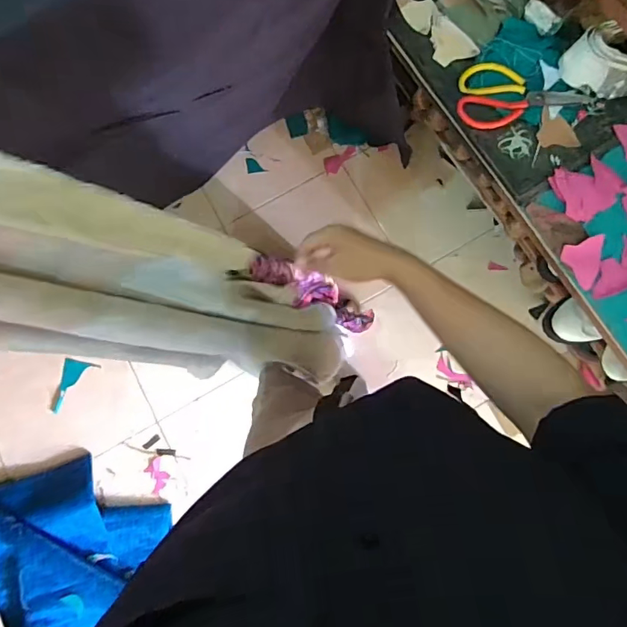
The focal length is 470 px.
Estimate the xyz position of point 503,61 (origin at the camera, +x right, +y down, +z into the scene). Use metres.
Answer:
(0.318, -0.423, 0.717)

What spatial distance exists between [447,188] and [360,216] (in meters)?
0.269

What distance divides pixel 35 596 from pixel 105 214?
1.292 m

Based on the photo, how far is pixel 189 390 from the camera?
1425mm

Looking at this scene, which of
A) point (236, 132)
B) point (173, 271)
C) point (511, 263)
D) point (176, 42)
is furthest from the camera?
point (511, 263)

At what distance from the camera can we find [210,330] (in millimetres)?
555

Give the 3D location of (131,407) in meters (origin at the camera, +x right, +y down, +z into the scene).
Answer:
(-0.501, 0.246, 1.396)

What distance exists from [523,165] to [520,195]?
0.051m

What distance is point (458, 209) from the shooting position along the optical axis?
1323 mm

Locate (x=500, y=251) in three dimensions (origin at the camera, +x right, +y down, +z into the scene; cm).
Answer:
(54.4, -18.8, 130.4)

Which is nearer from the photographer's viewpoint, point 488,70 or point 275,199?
point 488,70

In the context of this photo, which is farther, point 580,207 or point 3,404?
point 3,404

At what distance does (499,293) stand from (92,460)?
4.004 feet

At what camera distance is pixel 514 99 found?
70.3 cm

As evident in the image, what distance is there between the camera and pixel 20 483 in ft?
4.433

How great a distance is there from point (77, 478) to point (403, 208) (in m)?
1.157

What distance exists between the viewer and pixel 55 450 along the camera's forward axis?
141.8 cm

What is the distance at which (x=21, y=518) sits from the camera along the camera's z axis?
1319 mm

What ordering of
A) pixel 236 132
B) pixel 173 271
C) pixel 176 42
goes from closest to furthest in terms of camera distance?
1. pixel 173 271
2. pixel 176 42
3. pixel 236 132

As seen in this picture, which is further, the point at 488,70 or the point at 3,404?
the point at 3,404

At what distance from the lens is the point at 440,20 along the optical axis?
29.19 inches

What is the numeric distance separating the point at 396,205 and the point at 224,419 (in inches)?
31.38

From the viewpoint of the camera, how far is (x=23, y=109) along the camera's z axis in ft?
1.992
